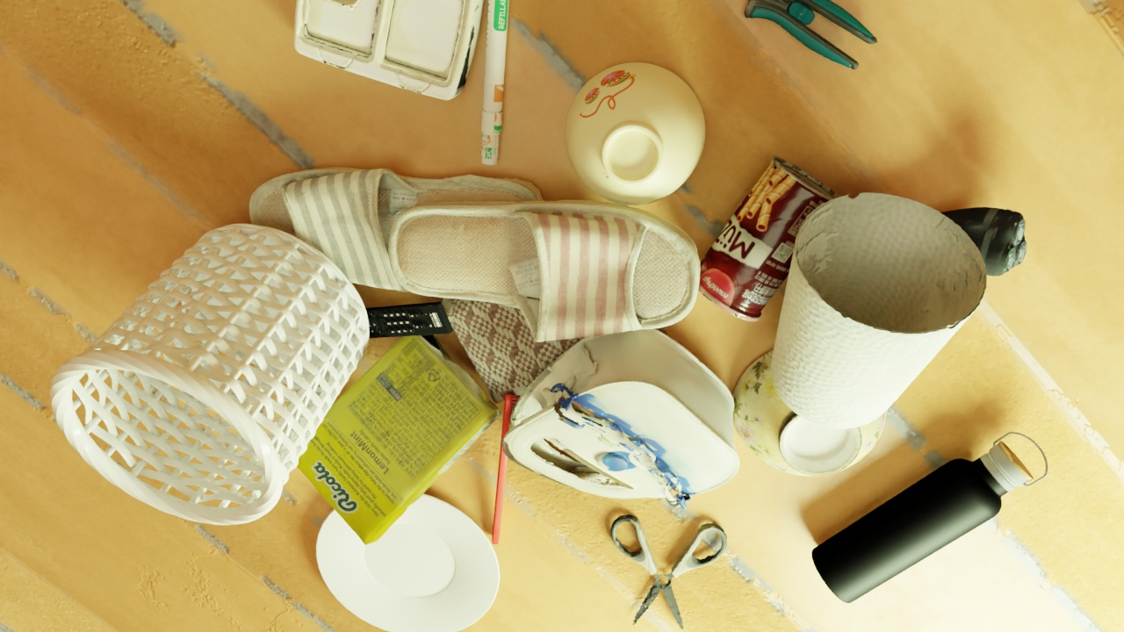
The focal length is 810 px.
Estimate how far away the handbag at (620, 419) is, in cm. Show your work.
Opposite edges: (504, 438), (734, 438)
Real size across the line of sight: about 21.1 cm
Apparent size = 734 - 504 = 230 px
Distance = focal length * real size / apparent size = 810 * 21.1 / 230 = 74.3 cm
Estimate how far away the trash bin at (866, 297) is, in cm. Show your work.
Opposite edges: (863, 193), (863, 426)
Real size across the line of sight: about 18.6 cm
Apparent size = 426 - 193 = 233 px
Distance = focal length * real size / apparent size = 810 * 18.6 / 233 = 64.7 cm
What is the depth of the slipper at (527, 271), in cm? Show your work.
Opposite edges: (391, 269), (699, 269)
Real size across the line of sight: about 25.3 cm
Apparent size = 699 - 391 = 308 px
Distance = focal length * real size / apparent size = 810 * 25.3 / 308 = 66.5 cm
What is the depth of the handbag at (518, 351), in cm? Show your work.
Opposite edges: (443, 300), (524, 391)
Real size across the line of sight: about 11.2 cm
Apparent size = sqrt((524 - 443)^2 + (391 - 300)^2) = 122 px
Distance = focal length * real size / apparent size = 810 * 11.2 / 122 = 74.4 cm
